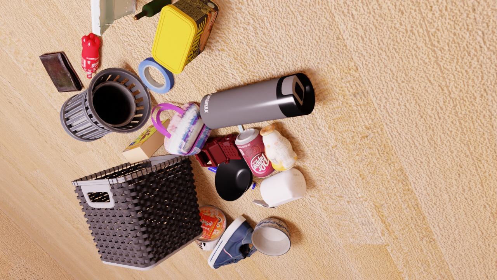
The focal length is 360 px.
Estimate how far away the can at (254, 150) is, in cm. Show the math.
Edges: (243, 131), (268, 175)
Real span: about 12.4 cm
Span in the image = sqrt((268 - 243)^2 + (175 - 131)^2) = 51 px
Depth = focal length * real span / span in the image = 360 * 12.4 / 51 = 87.5 cm
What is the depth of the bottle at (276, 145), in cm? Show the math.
Edges: (266, 126), (289, 169)
Real span: about 11.2 cm
Span in the image = sqrt((289 - 266)^2 + (169 - 126)^2) = 49 px
Depth = focal length * real span / span in the image = 360 * 11.2 / 49 = 82.3 cm
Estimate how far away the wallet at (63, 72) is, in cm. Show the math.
Edges: (51, 52), (73, 91)
Real span: about 13.0 cm
Span in the image = sqrt((73 - 51)^2 + (91 - 52)^2) = 45 px
Depth = focal length * real span / span in the image = 360 * 13.0 / 45 = 104.0 cm
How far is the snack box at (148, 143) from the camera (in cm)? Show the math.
Edges: (126, 159), (169, 119)
Real span: about 15.9 cm
Span in the image = sqrt((169 - 126)^2 + (159 - 119)^2) = 59 px
Depth = focal length * real span / span in the image = 360 * 15.9 / 59 = 97.0 cm
